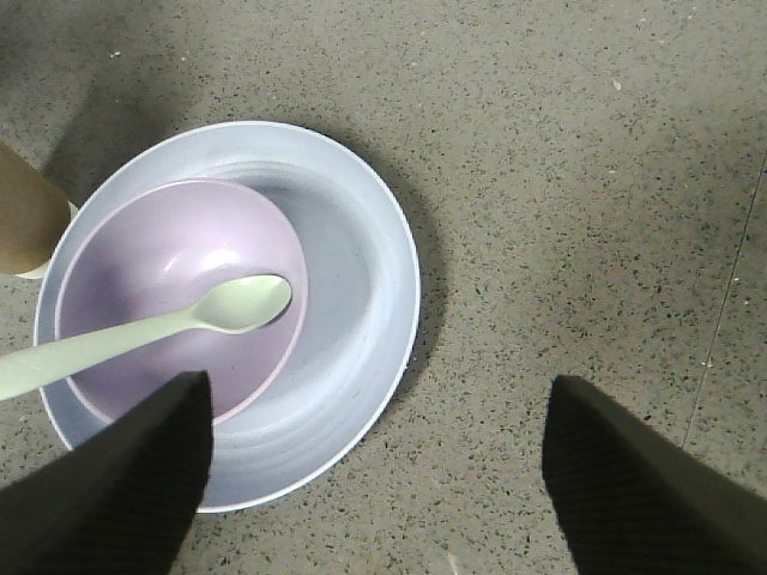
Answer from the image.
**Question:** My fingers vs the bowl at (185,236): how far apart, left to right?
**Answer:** left: 0.117 m

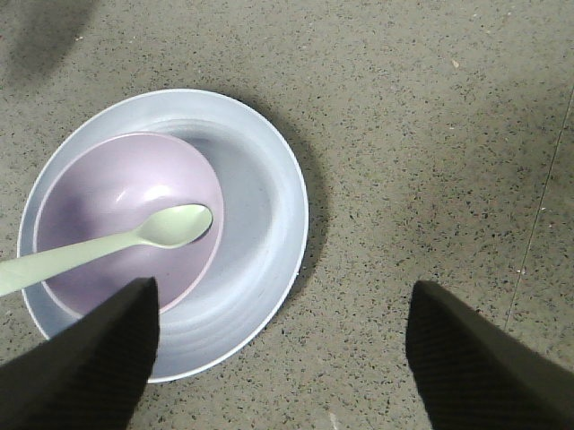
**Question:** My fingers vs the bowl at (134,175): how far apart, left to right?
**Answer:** left: 0.119 m

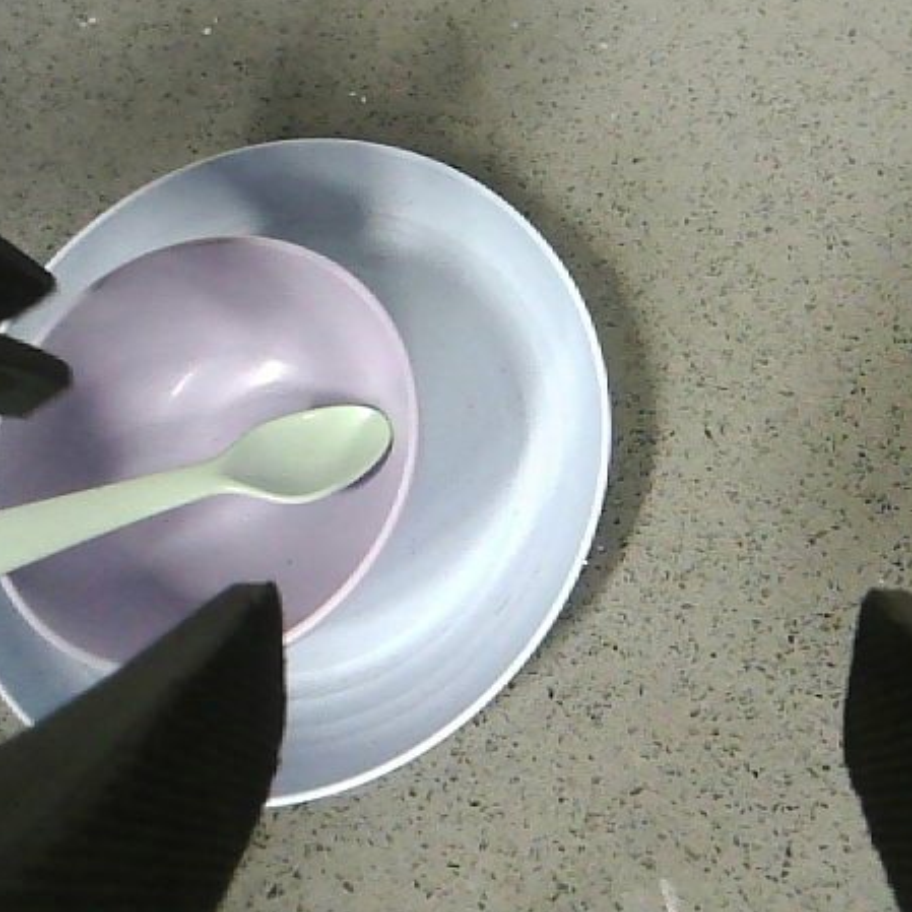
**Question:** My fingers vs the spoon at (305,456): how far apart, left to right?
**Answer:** left: 0.088 m

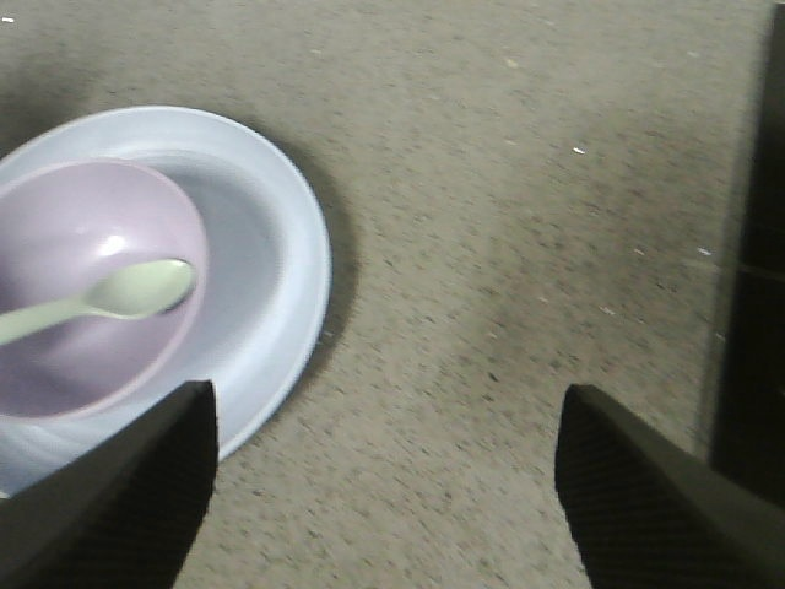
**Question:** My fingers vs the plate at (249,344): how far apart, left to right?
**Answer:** left: 0.077 m

